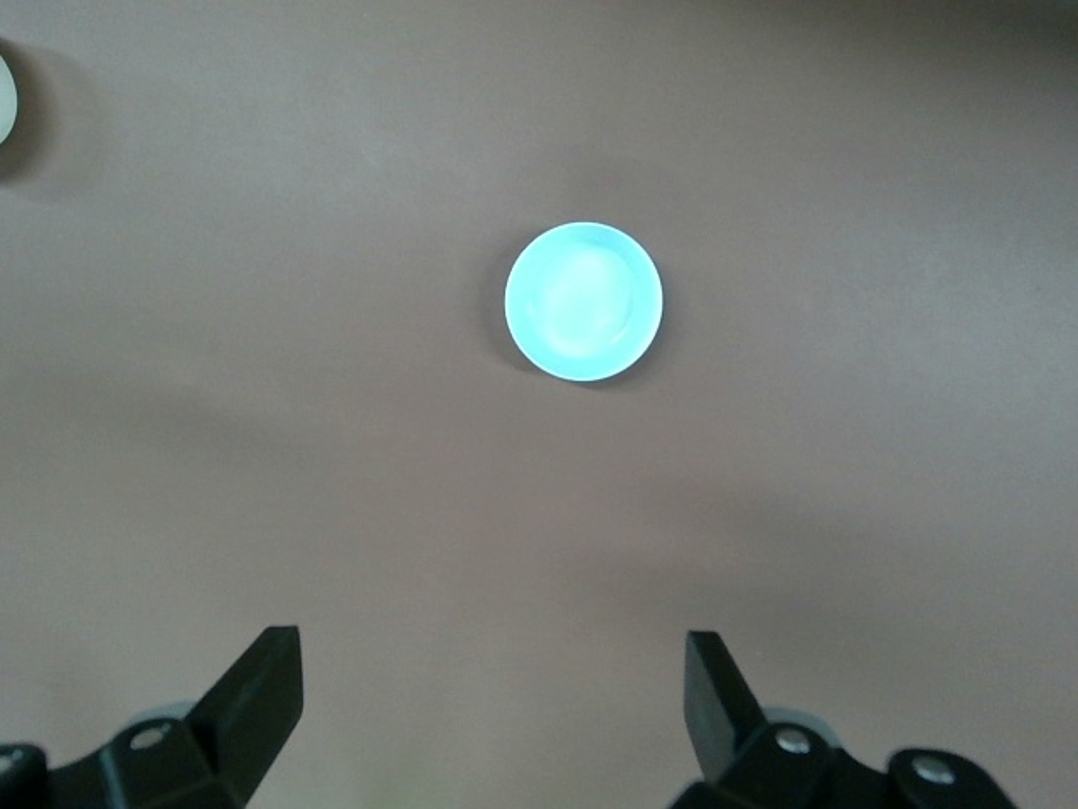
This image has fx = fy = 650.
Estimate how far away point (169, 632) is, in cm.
60.2
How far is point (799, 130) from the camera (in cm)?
50.9
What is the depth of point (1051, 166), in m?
0.506
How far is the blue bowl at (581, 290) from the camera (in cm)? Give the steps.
Real span ≈ 12.1 cm
Edge pixels: (583, 223), (583, 380)
Span in pixels = 380 − 223 = 157 px
Depth = focal length × real span / span in pixels = 650 × 12.1 / 157 = 50.1 cm
